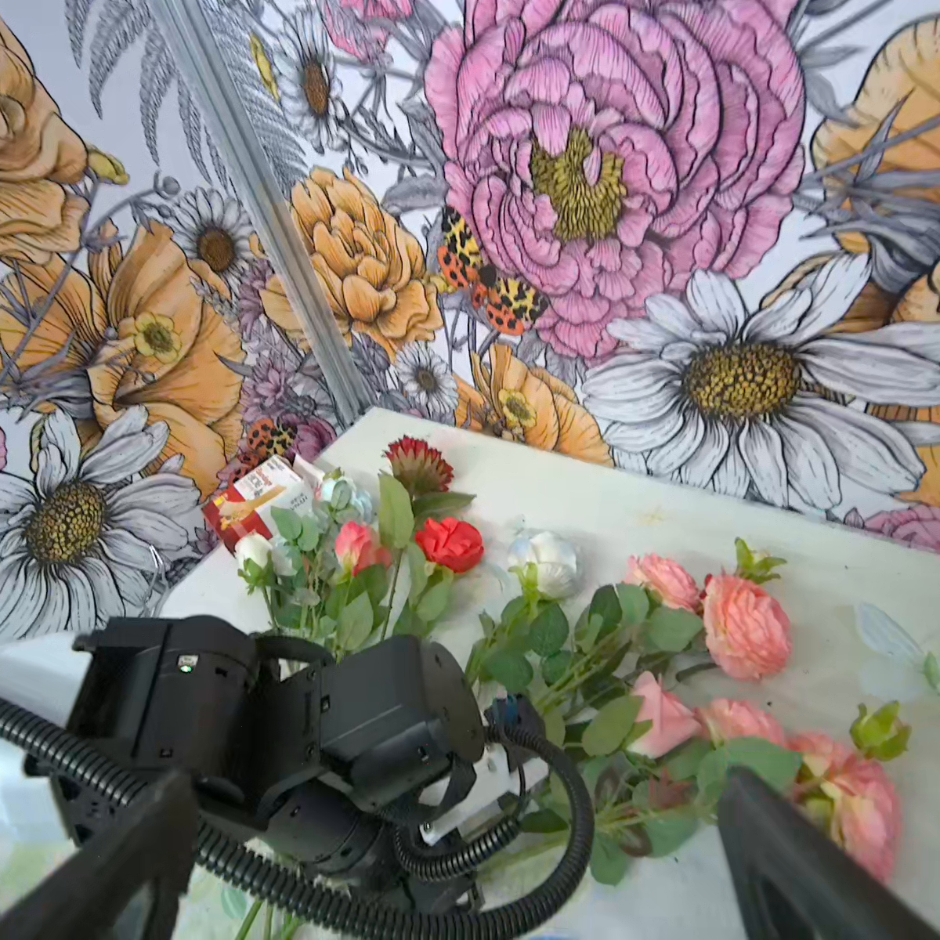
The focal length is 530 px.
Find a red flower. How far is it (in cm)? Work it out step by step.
Position in the image: (449, 540)
Endpoints: (423, 529), (482, 557)
Span in pixels = √((482 − 423)² + (557 − 529)²) = 65 px
Physical span ≈ 7.1 cm
Distance from the camera = focal length × physical span / span in pixels = 530 × 7.1 / 65 = 57.9 cm
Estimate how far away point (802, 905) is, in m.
0.071
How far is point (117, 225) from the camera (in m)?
0.622
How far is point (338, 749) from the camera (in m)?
0.239
